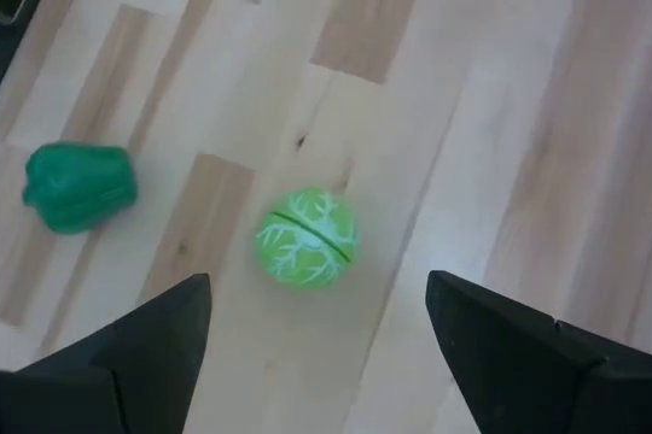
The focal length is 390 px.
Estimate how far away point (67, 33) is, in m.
0.252
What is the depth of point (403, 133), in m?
0.224
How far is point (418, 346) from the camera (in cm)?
20.8
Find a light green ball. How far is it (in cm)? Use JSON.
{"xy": [306, 236], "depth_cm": 17.9}
